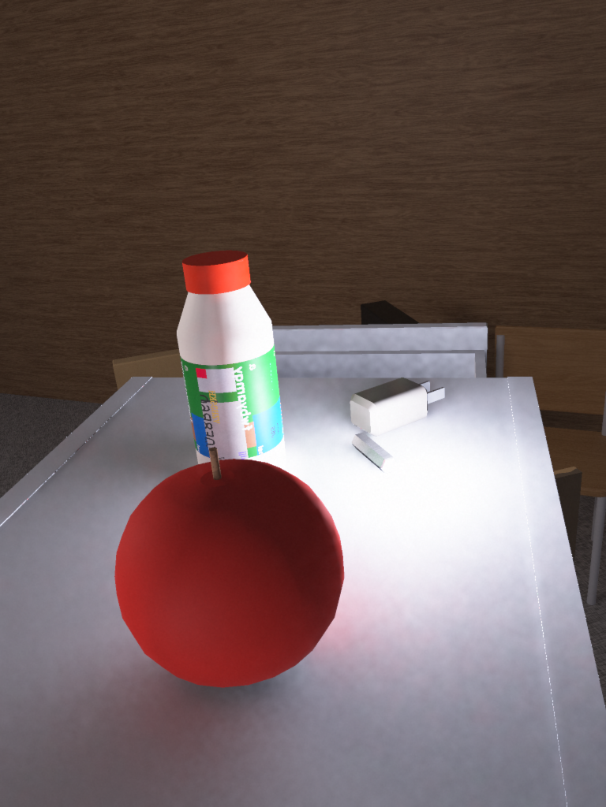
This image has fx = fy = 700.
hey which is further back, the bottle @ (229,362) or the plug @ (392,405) The plug
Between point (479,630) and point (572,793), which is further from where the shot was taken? Point (479,630)
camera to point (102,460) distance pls 0.385 m
